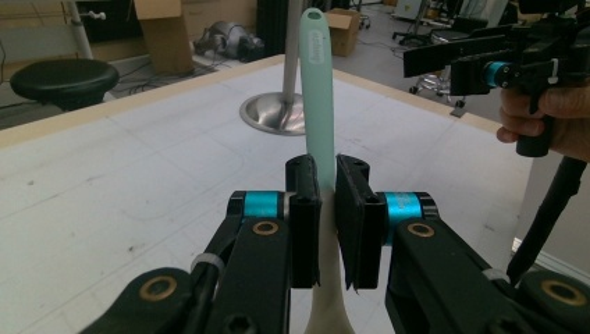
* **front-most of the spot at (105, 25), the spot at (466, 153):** the spot at (466, 153)
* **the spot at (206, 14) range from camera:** 2817 millimeters
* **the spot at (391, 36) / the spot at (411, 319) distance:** 4149 millimeters
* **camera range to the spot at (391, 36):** 3699 millimeters
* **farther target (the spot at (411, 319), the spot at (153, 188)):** the spot at (153, 188)
